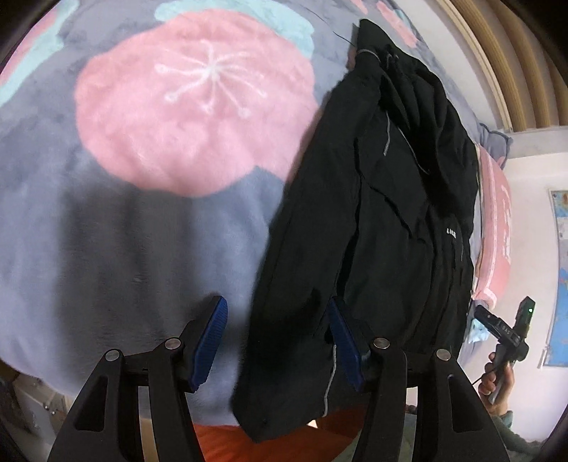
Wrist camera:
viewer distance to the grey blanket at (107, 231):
3.4 inches
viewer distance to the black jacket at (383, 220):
7.4 inches
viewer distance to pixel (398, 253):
7.9 inches
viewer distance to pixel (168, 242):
4.1 inches
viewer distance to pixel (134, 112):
3.6 inches
